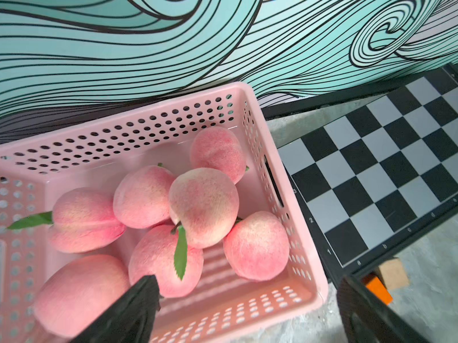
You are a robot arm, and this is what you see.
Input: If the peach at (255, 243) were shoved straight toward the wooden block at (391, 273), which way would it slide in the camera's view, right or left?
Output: right
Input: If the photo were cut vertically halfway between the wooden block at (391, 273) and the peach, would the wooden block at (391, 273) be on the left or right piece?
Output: right
